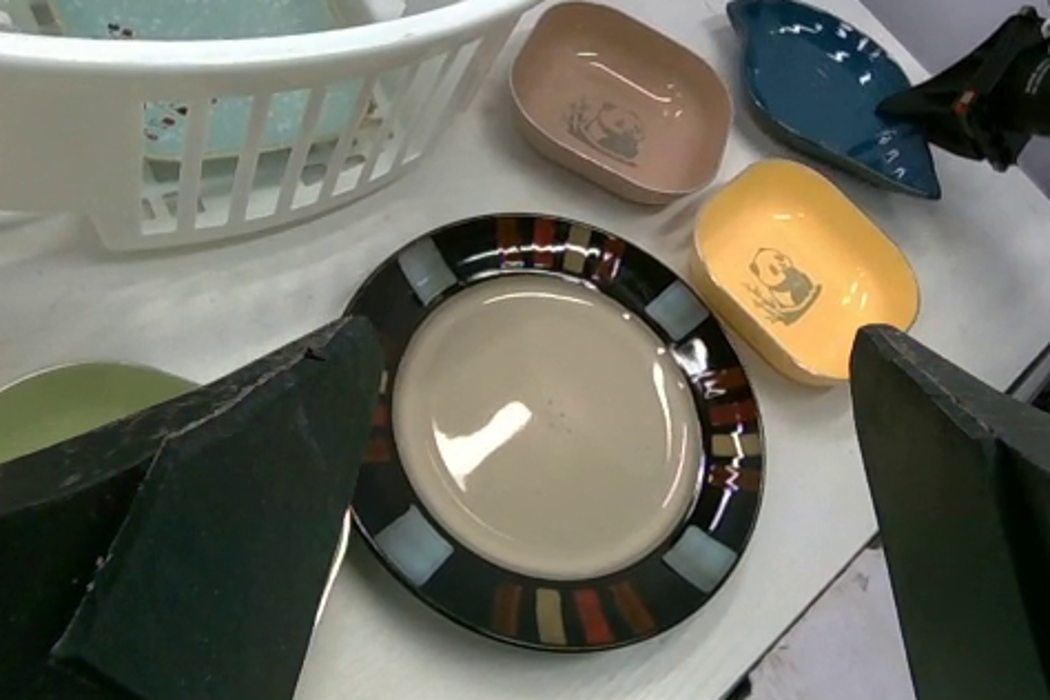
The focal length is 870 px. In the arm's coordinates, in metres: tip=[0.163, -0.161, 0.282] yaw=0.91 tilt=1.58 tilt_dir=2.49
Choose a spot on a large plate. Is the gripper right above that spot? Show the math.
Large plate: at (537, 605)
Going straight down, the gripper lands at: (339, 683)
Offset right in the picture ≈ 0.072 m
Offset up in the picture ≈ 0.034 m
Picture right, in the arm's axes = (cos(yaw), sin(yaw)) = (cos(0.91), sin(0.91)) = (0.614, 0.790)
Picture up, in the arm's axes = (-sin(yaw), cos(yaw)) = (-0.790, 0.614)
Move = offset right · picture right + offset up · picture up = 0.072 · (0.614, 0.790) + 0.034 · (-0.790, 0.614) = (0.017, 0.078) m
Goal = tip + move = (0.163, -0.161) + (0.017, 0.078) = (0.180, -0.083) m
Distance to move = √(0.017² + 0.078²) = 0.080 m
Lined up (within 0.02 m)? 0.080 ≥ 0.02, so no
